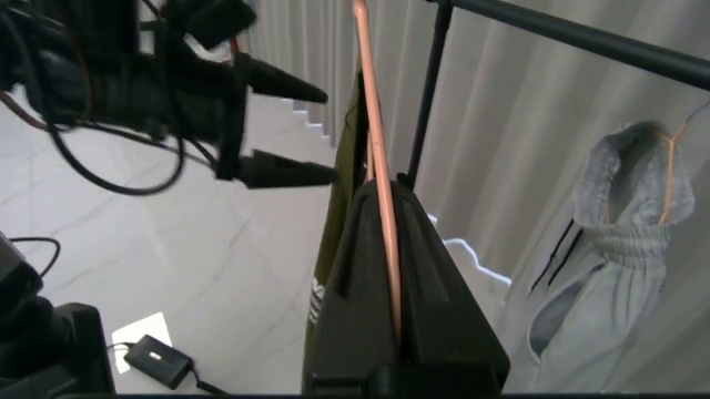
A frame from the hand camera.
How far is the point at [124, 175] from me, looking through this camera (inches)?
76.3
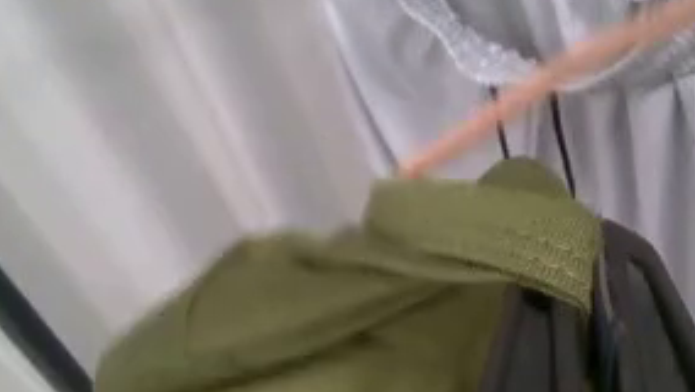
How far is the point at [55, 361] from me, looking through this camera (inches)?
21.9
